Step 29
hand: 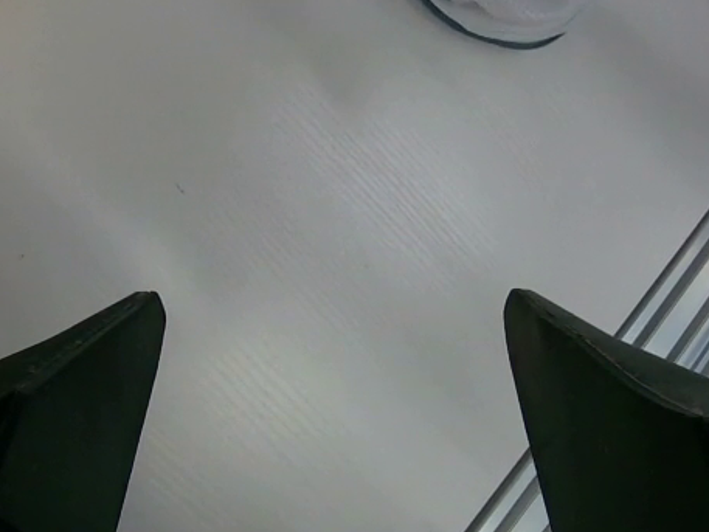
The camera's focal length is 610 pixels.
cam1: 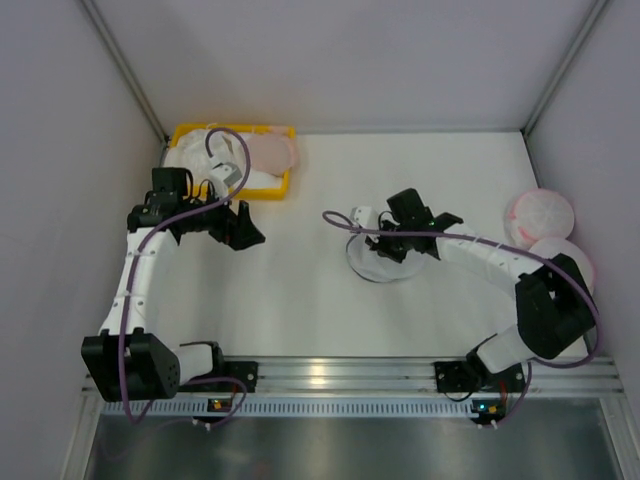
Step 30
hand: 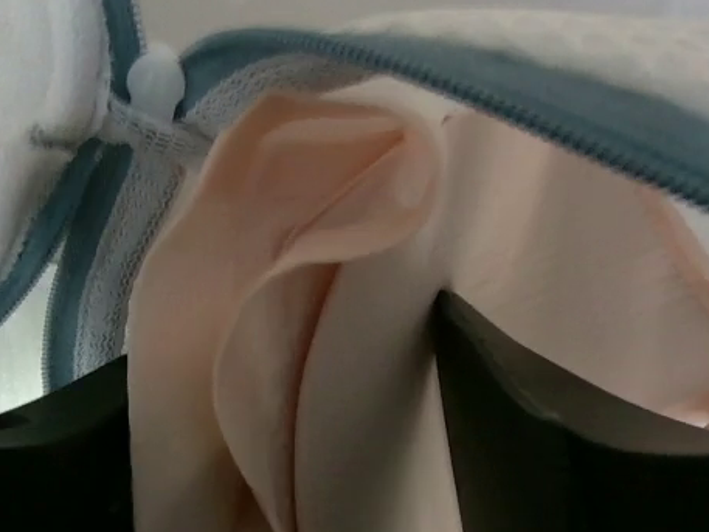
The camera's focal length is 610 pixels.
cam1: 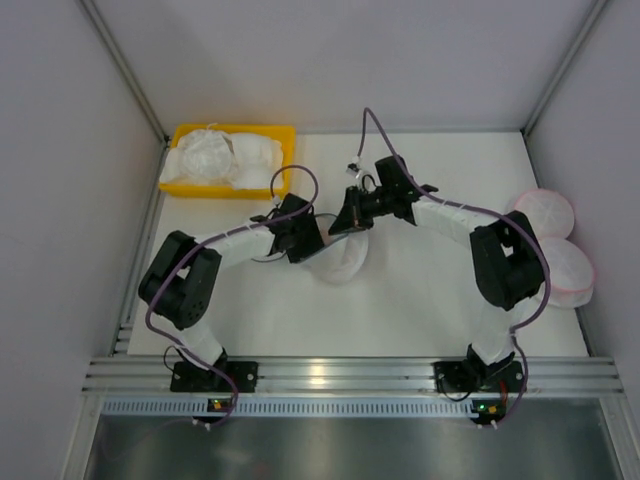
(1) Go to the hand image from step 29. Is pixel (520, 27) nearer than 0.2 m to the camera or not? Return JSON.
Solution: {"value": false}
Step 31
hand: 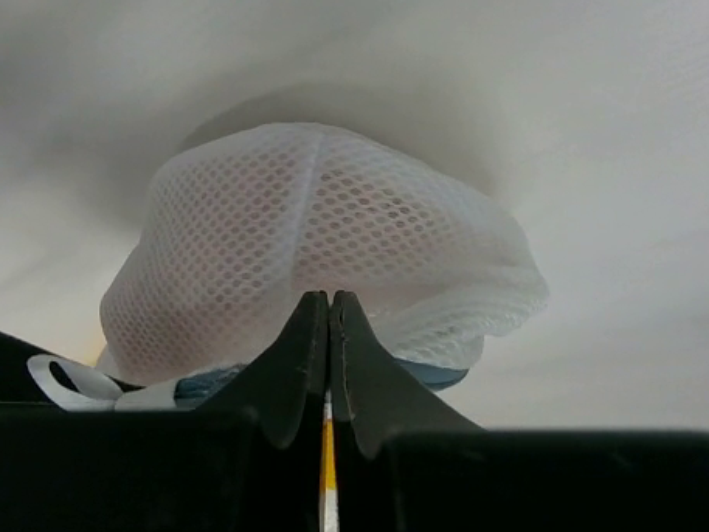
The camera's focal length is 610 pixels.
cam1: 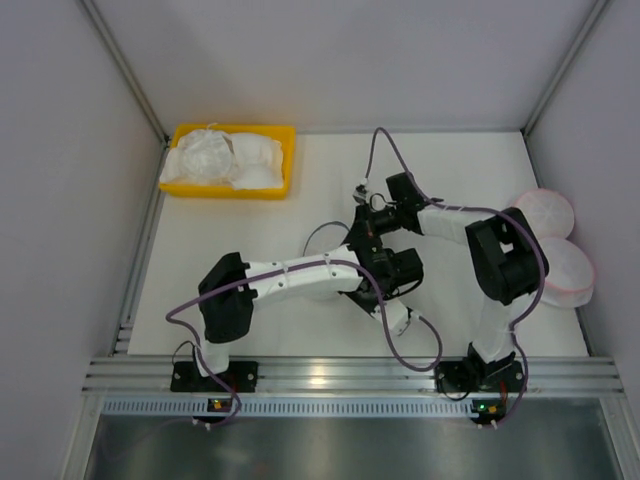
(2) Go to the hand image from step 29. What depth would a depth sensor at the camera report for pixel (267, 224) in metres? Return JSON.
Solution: {"value_m": 0.345}
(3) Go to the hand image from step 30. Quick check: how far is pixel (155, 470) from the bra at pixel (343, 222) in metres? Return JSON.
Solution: {"value_m": 0.048}
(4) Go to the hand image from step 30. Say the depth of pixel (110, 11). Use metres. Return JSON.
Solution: {"value_m": 0.105}
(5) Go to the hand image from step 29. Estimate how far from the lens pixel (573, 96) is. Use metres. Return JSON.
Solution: {"value_m": 0.423}
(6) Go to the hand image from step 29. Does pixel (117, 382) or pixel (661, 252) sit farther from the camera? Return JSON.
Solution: {"value": "pixel (661, 252)"}
